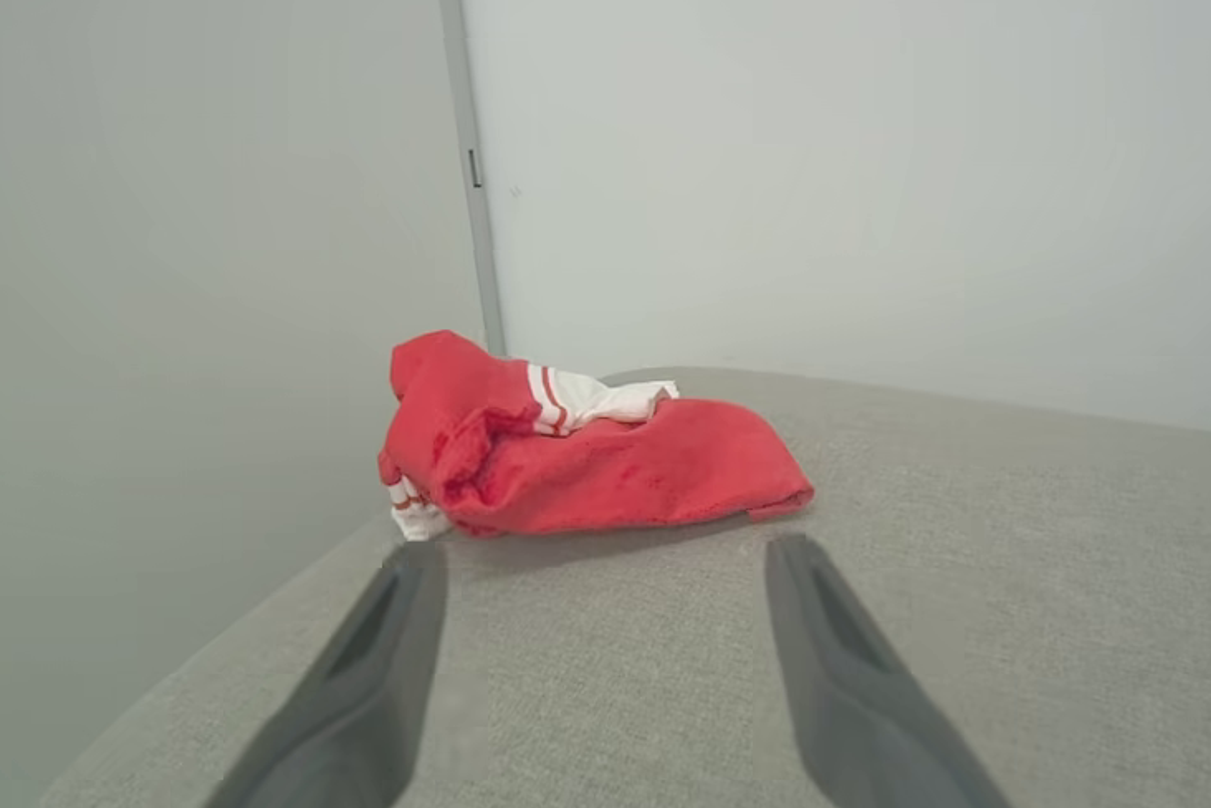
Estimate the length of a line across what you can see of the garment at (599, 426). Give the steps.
Physical size ~ 18.0 cm
Opposite edges: (386, 437), (759, 418)
Size in pixels = sqrt((759 - 386)**2 + (437 - 418)**2) = 373 px
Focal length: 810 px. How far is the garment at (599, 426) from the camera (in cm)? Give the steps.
Distance = focal length * physical size / size in pixels = 810 * 18.0 / 373 = 39.1 cm
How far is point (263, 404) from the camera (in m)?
0.66
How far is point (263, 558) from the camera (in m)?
0.68
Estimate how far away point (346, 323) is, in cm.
71.8
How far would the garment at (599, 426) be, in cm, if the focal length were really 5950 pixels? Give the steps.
Distance = focal length * physical size / size in pixels = 5950 * 18.0 / 373 = 287.1 cm
